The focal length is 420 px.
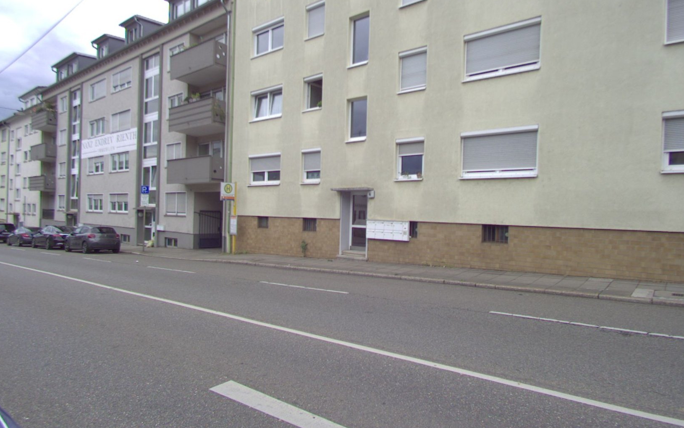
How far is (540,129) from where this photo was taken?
11516 millimetres

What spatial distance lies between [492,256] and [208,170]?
1356 centimetres

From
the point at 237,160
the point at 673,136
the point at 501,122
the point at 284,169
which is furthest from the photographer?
the point at 237,160

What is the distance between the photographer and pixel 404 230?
1402 cm

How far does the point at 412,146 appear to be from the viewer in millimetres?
14122

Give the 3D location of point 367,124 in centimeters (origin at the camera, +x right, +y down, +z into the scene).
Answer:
(91, -313, 1513)

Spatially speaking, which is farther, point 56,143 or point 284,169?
point 56,143

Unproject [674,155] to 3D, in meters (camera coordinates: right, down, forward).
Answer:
(7.80, -1.33, 10.00)

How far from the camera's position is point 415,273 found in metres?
12.6

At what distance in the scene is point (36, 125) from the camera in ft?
123

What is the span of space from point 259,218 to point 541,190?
12.0 meters

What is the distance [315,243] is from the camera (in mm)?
16775

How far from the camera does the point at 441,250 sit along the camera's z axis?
13.4 meters

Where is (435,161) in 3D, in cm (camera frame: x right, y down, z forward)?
(300, -163, 1345)

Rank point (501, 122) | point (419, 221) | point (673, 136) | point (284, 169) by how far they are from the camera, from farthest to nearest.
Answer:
point (284, 169) → point (419, 221) → point (501, 122) → point (673, 136)

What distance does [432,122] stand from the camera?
1352 cm

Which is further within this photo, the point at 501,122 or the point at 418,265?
the point at 418,265

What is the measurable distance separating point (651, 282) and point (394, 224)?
23.1ft

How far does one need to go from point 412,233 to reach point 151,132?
1931 centimetres

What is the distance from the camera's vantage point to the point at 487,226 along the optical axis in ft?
41.3

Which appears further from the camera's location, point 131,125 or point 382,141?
point 131,125

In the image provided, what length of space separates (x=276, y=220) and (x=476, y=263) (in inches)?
352

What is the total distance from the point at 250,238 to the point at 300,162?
14.9 ft
